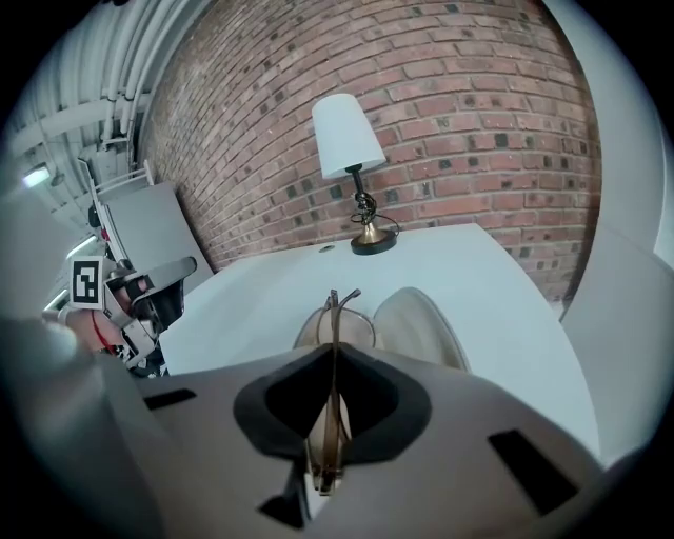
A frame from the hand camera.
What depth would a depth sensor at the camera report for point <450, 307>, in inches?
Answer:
7.3 inches
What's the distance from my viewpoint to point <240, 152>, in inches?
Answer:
20.8 inches
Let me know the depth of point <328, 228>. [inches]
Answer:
23.2 inches
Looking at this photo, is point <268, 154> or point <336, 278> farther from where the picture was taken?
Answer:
Point <268, 154>
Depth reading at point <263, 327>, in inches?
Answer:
10.9 inches
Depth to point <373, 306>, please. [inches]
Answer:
9.5 inches
